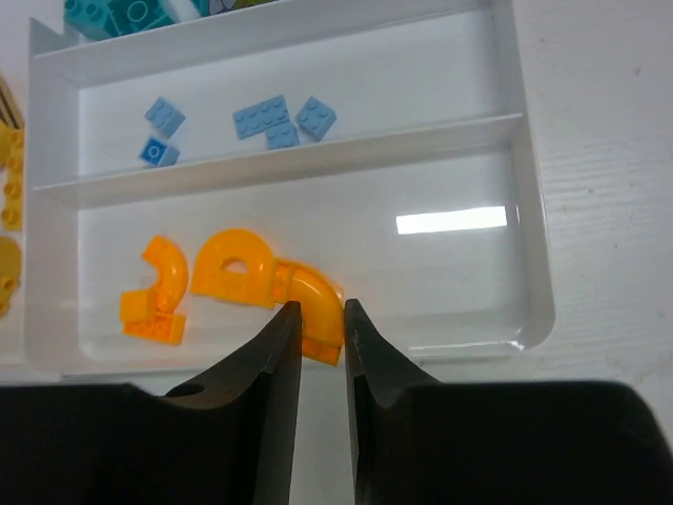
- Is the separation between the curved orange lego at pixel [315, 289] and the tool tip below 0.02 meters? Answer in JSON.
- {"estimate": true}
